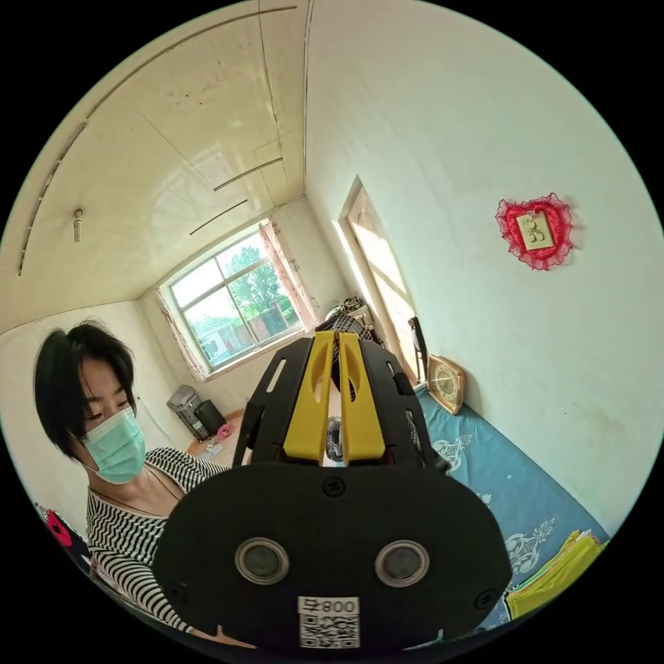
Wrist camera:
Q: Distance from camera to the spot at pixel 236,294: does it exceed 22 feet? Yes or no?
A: no
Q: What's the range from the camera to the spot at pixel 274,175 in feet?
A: 7.8 feet
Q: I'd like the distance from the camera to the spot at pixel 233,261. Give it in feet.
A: 12.6 feet
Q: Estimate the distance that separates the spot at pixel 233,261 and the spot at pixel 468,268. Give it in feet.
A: 14.5 feet
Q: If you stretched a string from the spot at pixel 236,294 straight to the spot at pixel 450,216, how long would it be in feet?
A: 14.2 feet
